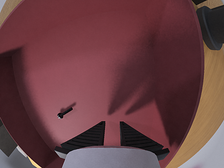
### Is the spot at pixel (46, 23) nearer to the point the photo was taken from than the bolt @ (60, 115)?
yes

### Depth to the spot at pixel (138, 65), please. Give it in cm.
The depth of the spot at pixel (138, 65) is 9.8 cm.

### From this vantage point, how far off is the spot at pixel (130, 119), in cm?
The spot at pixel (130, 119) lies at roughly 11.8 cm from the camera.

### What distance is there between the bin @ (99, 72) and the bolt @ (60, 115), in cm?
The vector from the bin @ (99, 72) to the bolt @ (60, 115) has a length of 8.7 cm.

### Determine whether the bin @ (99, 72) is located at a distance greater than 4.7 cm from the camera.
yes

